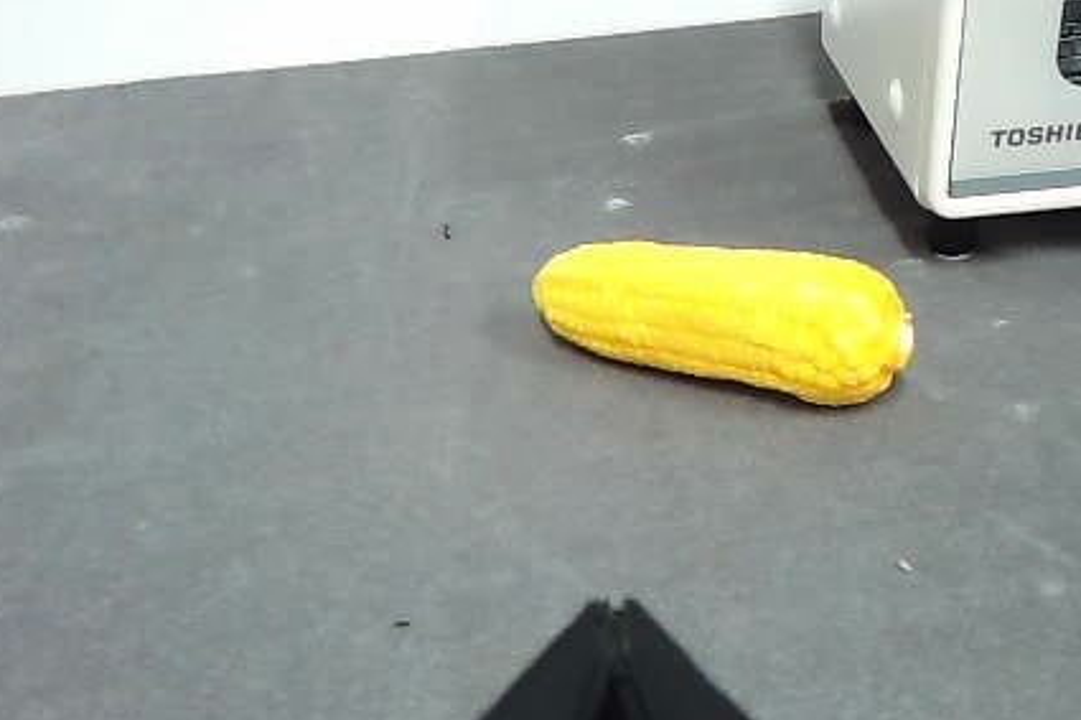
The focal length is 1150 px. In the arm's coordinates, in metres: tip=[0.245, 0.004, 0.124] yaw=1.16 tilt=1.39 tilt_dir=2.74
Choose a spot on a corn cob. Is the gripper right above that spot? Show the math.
Corn cob: at (810, 326)
Going straight down, the gripper lands: below the picture
Error right in the picture ≈ 0.054 m
Error up in the picture ≈ 0.217 m
Picture right, in the arm's axes = (cos(yaw), sin(yaw)) = (cos(1.16), sin(1.16)) = (0.399, 0.917)
Picture up, in the arm's axes = (-sin(yaw), cos(yaw)) = (-0.917, 0.399)
Move = error right * picture right + error up * picture up = 0.054 * (0.399, 0.917) + 0.217 * (-0.917, 0.399) = (-0.177, 0.136) m
New position = tip + move = (0.245, 0.004) + (-0.177, 0.136) = (0.068, 0.140) m
Length of the move = sqrt((-0.177)^2 + 0.136^2) = 0.223 m
Lined up (within 0.02 m)? 0.223 >= 0.02, so no
